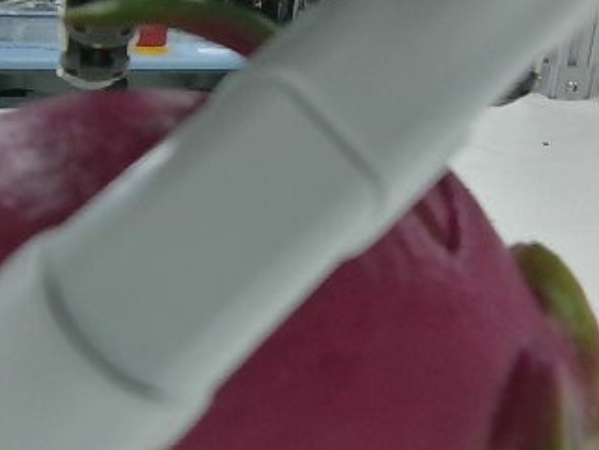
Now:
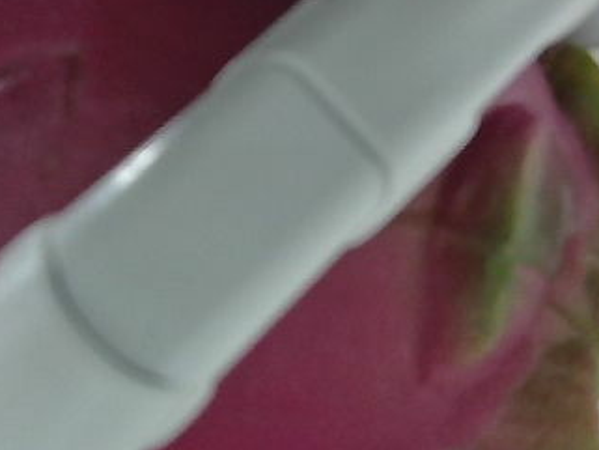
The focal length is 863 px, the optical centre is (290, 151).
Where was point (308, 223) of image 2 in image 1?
moved
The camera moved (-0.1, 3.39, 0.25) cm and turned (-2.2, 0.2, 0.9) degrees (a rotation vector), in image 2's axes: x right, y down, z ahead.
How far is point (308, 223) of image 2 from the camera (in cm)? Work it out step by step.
Match in image 1: it moved, so can't triangulate
Depth by eye ≈ 6.6 cm
